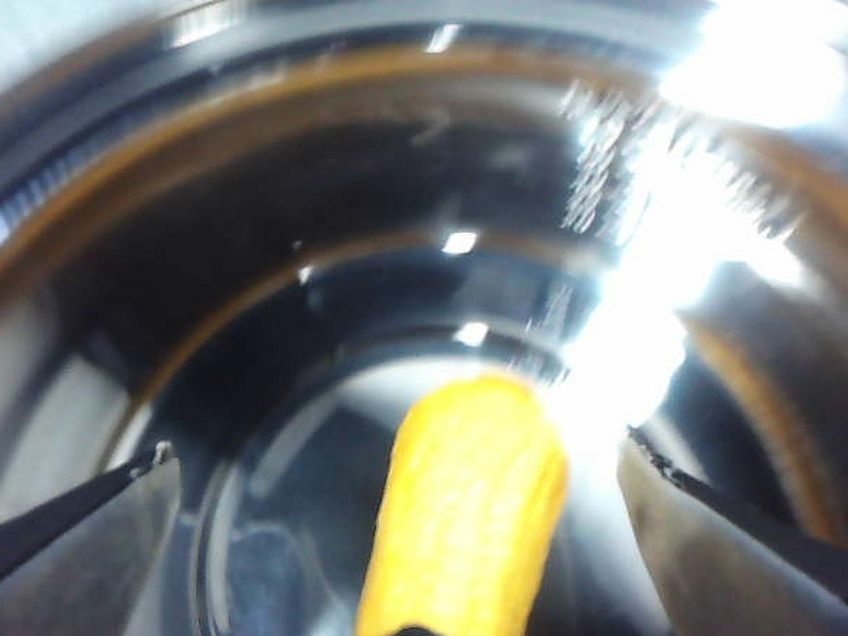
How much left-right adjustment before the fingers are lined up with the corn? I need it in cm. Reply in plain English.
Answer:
The left-right offset of the corn with respect to the end effector is 1.2cm right.
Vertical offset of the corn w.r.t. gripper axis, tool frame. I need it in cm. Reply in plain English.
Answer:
In end-effector coordinates, the vertical delta from the gripper's pointing axis to the corn is 0.6cm down.
